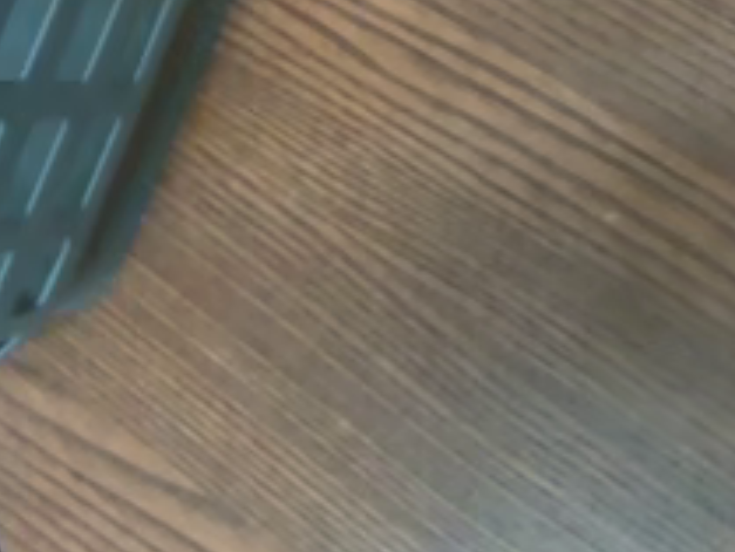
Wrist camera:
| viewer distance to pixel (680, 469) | 30.1 cm |
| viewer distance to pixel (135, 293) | 37.4 cm |
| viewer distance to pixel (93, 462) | 38.6 cm |
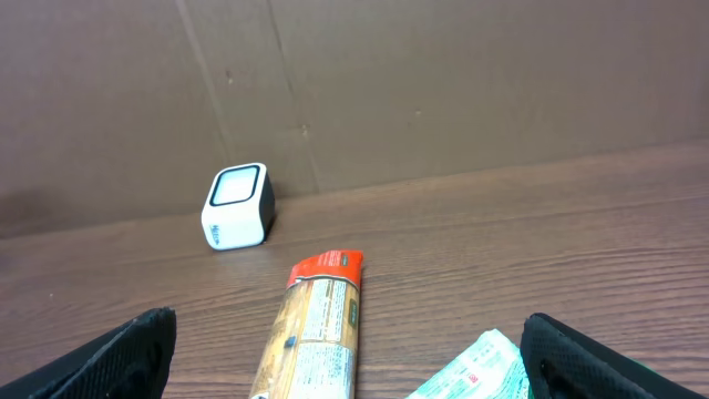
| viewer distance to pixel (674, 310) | 28.7 cm |
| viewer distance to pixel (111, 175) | 70.5 cm |
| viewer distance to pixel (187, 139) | 64.7 cm |
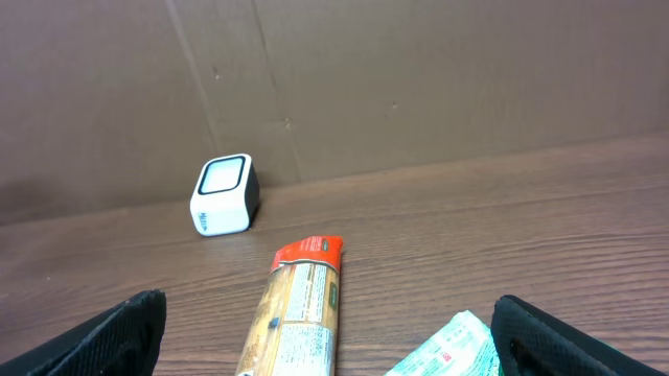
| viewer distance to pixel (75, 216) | 74.9 cm |
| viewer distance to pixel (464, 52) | 52.3 cm |
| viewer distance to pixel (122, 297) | 43.9 cm |
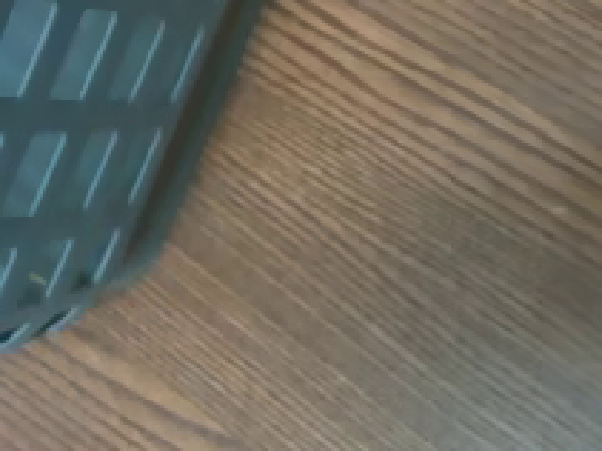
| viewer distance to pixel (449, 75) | 31.5 cm |
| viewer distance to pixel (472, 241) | 31.5 cm |
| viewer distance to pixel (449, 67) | 31.5 cm |
